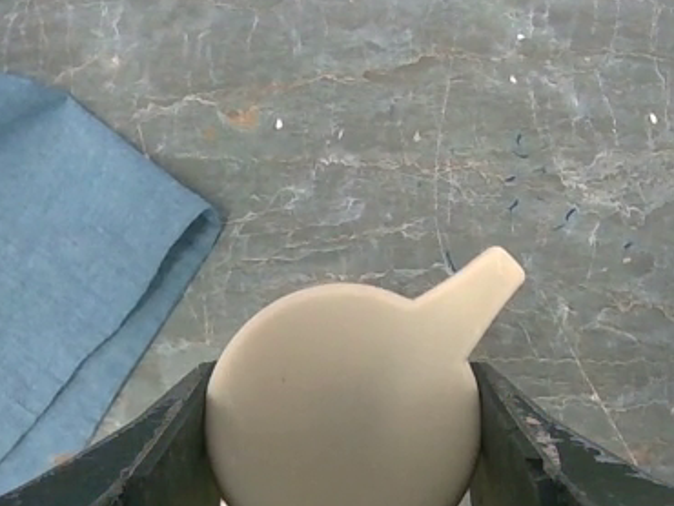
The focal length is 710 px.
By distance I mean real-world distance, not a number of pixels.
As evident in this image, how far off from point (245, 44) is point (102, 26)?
8.2 cm

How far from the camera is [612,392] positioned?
32.8cm

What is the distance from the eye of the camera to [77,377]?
1.181 ft

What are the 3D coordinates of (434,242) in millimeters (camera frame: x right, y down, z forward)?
(49, -5, 354)

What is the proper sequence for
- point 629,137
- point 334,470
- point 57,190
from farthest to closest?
point 57,190, point 629,137, point 334,470

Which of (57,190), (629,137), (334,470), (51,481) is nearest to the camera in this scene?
(51,481)

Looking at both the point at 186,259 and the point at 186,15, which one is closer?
the point at 186,259

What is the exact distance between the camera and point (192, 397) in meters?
0.121

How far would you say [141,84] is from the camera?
39.1 centimetres

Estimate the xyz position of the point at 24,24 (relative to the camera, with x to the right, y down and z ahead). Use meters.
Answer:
(-0.175, -0.128, 0.407)

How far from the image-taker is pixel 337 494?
12.3cm

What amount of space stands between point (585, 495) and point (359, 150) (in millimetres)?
302

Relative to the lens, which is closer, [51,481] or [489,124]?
[51,481]

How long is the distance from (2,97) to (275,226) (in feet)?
0.496

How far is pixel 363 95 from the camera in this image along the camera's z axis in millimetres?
375

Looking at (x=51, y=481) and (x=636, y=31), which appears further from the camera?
(x=636, y=31)

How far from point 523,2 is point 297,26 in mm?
120

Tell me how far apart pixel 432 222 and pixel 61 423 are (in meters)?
0.212

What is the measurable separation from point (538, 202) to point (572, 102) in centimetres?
5.6

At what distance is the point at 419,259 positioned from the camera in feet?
1.158

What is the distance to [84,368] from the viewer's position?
0.360 meters

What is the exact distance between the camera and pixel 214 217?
36.0 centimetres

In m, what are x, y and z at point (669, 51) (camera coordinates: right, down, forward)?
(0.170, -0.103, 0.361)
